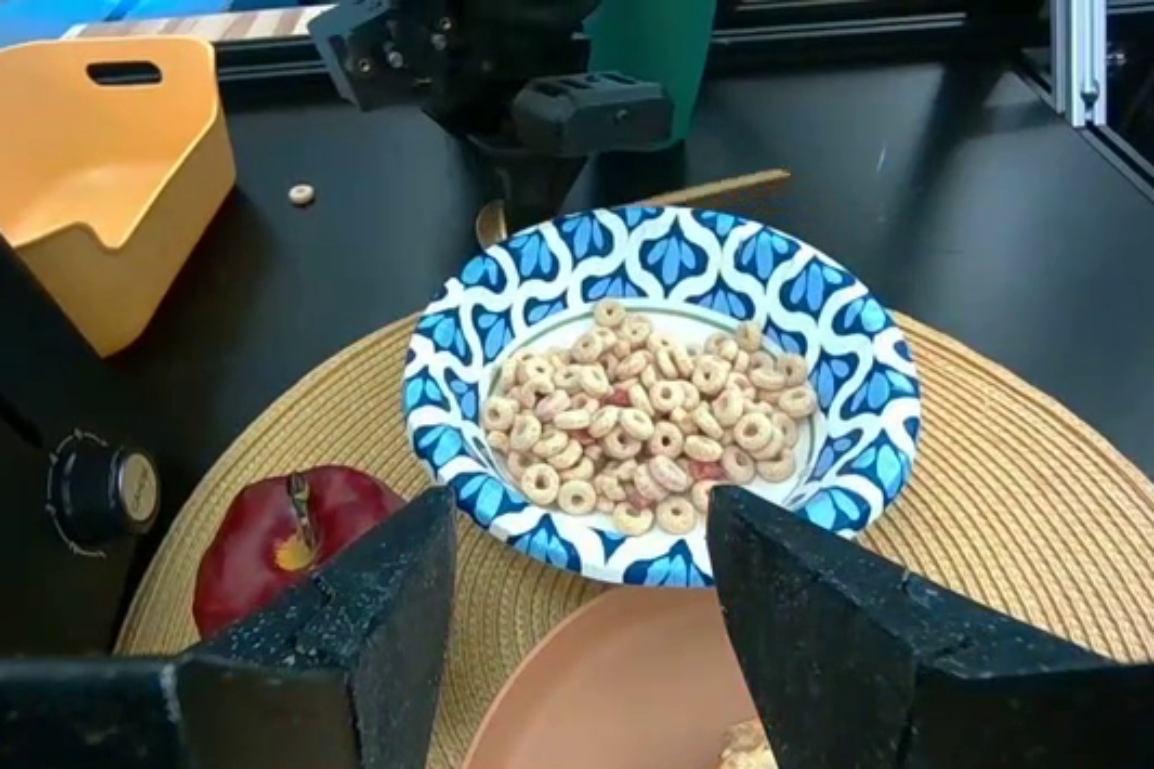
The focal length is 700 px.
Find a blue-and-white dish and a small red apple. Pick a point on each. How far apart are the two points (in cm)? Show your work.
Blue-and-white dish: pixel (702, 269), depth ~ 31.2 cm
Small red apple: pixel (299, 516), depth ~ 17.8 cm
Gap across the image ~ 16.2 cm
Depth gap = 31.2 - 17.8 = 13.4 cm
Distance = sqrt(gap across the image**2 + depth gap**2) = sqrt(16.2**2 + 13.4**2) = 21.0 cm
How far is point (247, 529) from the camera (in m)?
0.180
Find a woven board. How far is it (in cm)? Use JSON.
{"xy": [1029, 520], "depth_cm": 24.8}
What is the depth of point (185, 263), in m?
0.391
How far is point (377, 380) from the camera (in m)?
0.317
